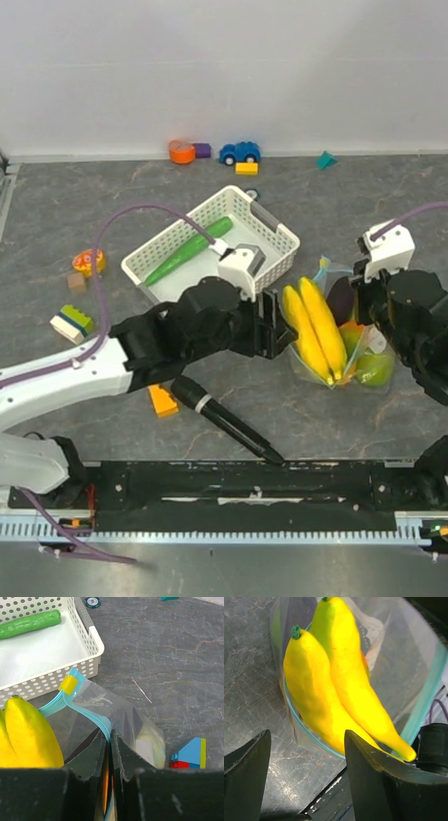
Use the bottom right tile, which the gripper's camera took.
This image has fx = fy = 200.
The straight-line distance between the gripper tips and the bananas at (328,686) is 3.8 cm.
